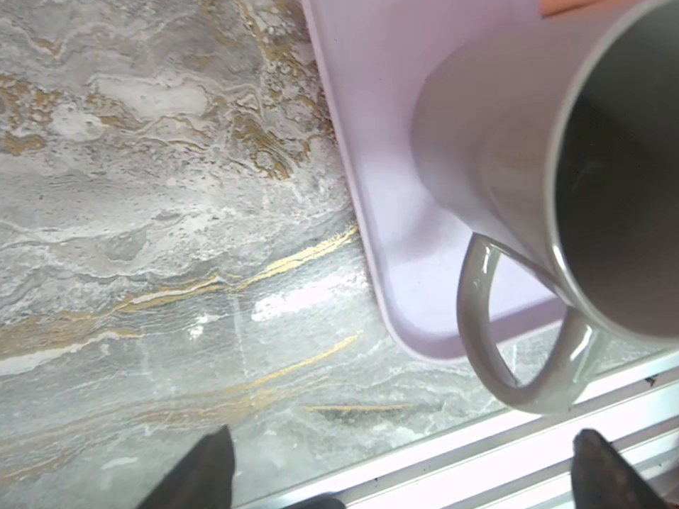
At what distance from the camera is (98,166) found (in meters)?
0.196

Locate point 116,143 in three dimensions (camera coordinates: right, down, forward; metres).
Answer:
(-0.085, -0.042, 0.194)

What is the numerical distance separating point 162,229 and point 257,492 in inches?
4.94

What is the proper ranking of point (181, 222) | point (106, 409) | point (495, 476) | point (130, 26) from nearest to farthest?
1. point (130, 26)
2. point (181, 222)
3. point (106, 409)
4. point (495, 476)

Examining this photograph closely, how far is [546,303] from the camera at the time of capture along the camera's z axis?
23.0cm

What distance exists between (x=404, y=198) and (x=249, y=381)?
103 mm

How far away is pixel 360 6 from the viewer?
0.602 feet

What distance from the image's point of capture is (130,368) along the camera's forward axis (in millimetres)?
223

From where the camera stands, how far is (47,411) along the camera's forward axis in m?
0.224

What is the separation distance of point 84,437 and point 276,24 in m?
0.181

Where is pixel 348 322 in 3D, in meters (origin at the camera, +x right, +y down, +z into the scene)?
(0.006, 0.028, 0.228)

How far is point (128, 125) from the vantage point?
0.193 m

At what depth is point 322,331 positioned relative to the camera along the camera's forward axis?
0.746 feet

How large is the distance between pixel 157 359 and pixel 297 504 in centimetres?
9.6

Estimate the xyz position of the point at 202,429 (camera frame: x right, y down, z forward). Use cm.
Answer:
(-5.8, 7.0, 23.5)

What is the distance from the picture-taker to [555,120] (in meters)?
0.090

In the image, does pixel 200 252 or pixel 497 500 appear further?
pixel 497 500

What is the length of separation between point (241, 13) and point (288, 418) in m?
0.168

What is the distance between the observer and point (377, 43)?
0.619 ft

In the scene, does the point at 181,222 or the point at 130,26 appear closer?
the point at 130,26

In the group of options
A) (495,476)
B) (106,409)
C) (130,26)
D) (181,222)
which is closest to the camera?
(130,26)

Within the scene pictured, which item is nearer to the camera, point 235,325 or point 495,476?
point 235,325

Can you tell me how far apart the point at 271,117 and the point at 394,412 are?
14.5 cm
